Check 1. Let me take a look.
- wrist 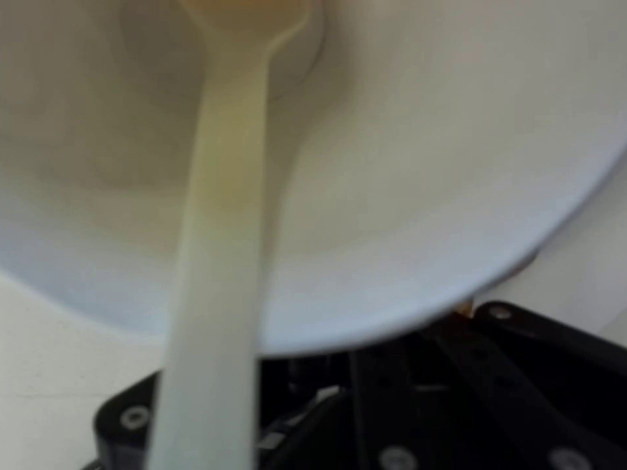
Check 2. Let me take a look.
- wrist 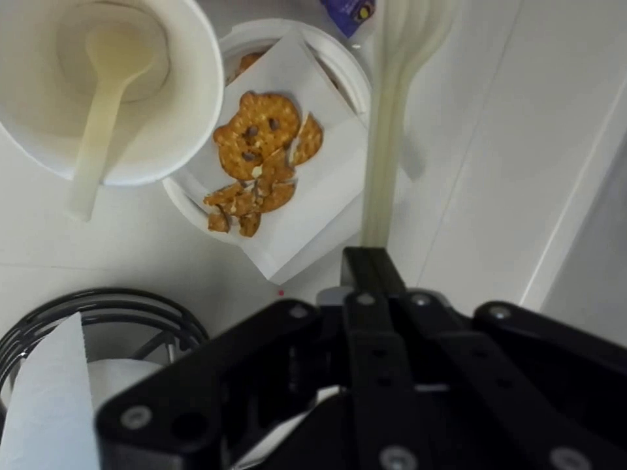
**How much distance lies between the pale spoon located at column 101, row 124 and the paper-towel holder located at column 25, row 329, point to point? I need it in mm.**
188

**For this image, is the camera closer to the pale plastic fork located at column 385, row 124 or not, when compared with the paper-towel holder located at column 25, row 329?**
Yes

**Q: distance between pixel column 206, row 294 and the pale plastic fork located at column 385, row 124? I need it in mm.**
243

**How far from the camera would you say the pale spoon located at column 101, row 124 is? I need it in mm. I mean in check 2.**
205

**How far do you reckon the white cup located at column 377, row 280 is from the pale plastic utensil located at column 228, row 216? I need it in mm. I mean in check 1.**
22

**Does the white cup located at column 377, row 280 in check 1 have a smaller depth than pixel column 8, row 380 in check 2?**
Yes

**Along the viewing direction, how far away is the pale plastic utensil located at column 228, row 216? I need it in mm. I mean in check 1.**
65

